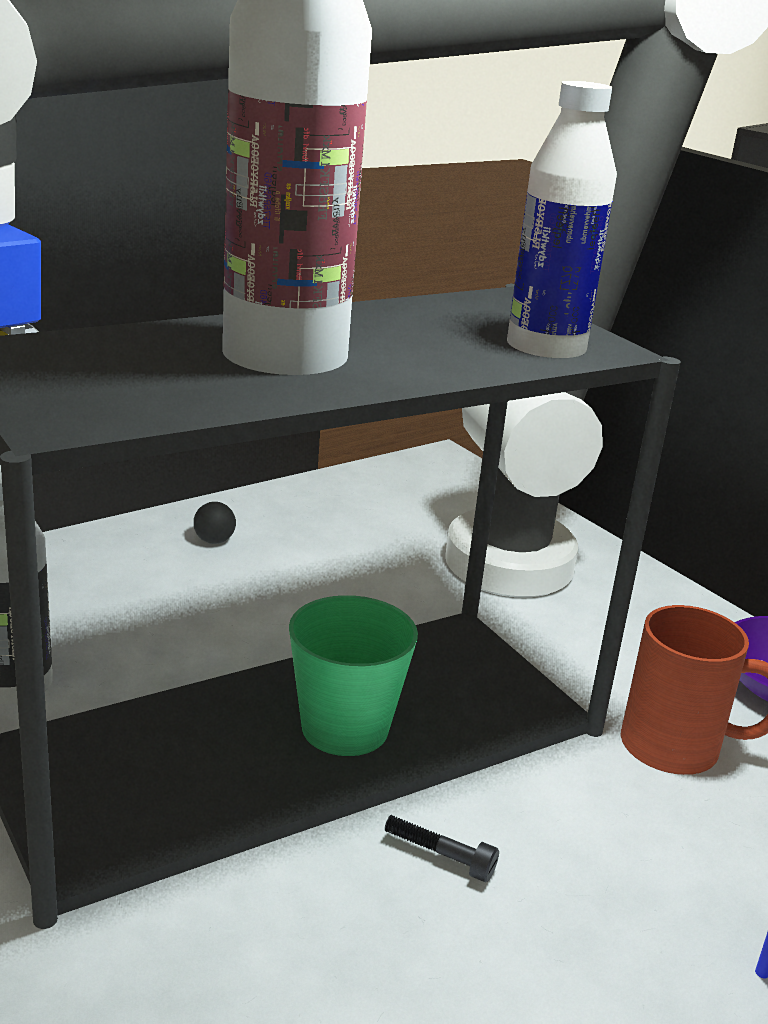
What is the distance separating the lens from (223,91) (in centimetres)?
132.8

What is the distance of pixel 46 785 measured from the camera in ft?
2.10

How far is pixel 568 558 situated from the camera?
1072 millimetres

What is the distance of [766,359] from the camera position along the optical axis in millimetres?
1217

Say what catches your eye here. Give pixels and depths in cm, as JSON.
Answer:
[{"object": "ball", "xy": [214, 522], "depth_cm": 108.3}, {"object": "bolt", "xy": [448, 847], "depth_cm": 75.0}]

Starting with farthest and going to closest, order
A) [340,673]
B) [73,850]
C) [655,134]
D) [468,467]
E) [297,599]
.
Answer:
[468,467], [297,599], [655,134], [340,673], [73,850]

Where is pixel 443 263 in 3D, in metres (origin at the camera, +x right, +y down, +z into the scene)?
(0.239, -1.000, 4.721)

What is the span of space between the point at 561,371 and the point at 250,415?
0.21 m

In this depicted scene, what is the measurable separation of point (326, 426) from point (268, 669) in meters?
0.33

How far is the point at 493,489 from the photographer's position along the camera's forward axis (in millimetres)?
958

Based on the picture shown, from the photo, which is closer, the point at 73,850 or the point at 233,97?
the point at 233,97

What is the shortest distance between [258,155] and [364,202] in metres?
5.12

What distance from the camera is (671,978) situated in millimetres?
690

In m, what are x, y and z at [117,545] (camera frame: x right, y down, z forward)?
(-0.247, 0.031, 1.089)

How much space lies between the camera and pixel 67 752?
807 mm

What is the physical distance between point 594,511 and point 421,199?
4.55m

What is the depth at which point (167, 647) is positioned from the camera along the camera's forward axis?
94.9cm

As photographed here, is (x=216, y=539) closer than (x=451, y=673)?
No
